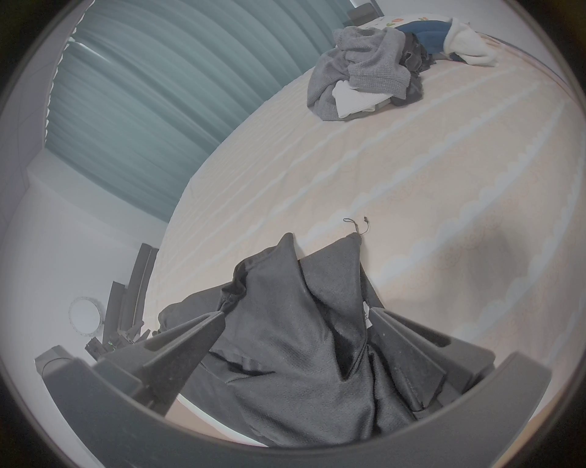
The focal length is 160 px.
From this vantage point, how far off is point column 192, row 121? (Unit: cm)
108.9cm.
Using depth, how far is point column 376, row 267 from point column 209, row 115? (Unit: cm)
164.4cm.
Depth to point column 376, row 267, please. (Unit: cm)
12.9cm.
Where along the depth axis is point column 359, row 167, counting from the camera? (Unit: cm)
18.3cm.
